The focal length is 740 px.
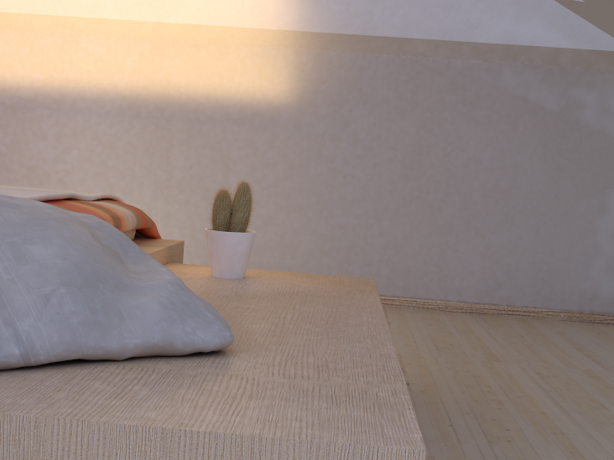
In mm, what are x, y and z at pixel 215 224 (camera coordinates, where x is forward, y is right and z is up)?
(2080, -254, 16)

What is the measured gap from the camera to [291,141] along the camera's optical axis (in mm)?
3682

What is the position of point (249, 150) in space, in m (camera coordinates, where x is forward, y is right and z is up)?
(3.70, -0.29, 0.40)

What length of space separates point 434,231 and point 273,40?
1.23 m

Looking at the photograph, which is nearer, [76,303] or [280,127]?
[76,303]

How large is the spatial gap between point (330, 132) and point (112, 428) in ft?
9.66

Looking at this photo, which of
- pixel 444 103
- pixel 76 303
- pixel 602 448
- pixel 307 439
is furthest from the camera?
pixel 444 103

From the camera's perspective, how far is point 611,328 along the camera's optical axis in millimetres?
3506

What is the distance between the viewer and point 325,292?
1946 mm

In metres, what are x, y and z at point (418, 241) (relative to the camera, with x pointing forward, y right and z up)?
(3.68, 0.55, -0.06)

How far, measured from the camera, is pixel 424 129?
365 centimetres

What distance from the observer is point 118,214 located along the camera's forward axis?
212 centimetres

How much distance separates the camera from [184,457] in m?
0.83

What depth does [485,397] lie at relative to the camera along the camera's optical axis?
2.17 metres

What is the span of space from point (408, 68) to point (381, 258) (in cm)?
94

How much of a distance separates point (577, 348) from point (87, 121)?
252cm

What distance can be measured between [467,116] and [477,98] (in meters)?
0.10

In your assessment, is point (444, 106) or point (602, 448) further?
point (444, 106)

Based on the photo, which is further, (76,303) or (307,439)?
(76,303)

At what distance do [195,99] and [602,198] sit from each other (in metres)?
2.06

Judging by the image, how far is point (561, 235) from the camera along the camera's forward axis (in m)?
3.64

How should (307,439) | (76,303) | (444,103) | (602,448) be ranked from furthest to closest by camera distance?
(444,103) > (602,448) > (76,303) > (307,439)

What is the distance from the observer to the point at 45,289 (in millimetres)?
1064
